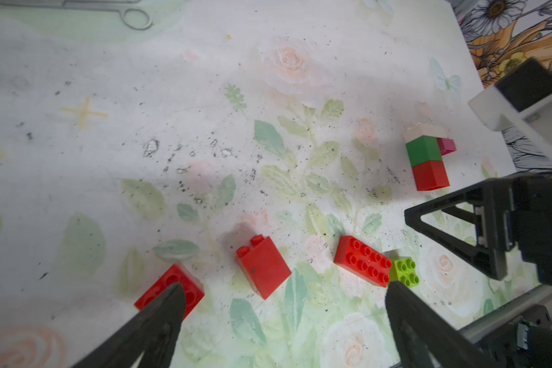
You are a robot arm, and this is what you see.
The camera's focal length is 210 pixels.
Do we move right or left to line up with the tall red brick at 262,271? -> left
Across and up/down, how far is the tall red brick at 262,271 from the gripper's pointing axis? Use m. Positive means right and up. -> [-0.022, -0.060]
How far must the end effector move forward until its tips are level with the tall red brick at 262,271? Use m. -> 0.064
